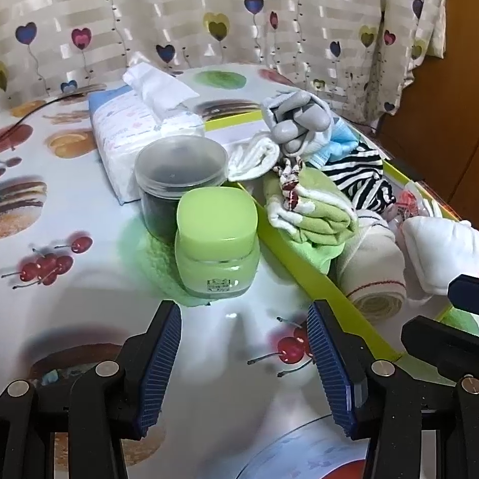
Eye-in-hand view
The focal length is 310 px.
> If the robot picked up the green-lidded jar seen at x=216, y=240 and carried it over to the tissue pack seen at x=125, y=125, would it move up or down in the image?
up
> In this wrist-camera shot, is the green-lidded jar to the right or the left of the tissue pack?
right
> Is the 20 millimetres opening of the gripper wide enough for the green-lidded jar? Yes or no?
no
